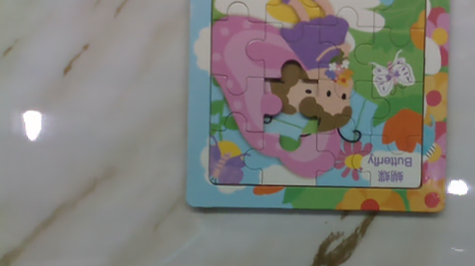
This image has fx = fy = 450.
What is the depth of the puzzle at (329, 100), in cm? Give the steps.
True span ~ 14.6 cm
Endpoints: (190, 98), (446, 103)
Span in pixels = sqrt((446 - 190)**2 + (103 - 98)**2) = 256 px
Distance = focal length * true span / span in pixels = 450 * 14.6 / 256 = 25.7 cm
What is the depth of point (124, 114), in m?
0.255
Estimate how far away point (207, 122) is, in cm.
25.4
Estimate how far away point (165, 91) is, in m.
0.256
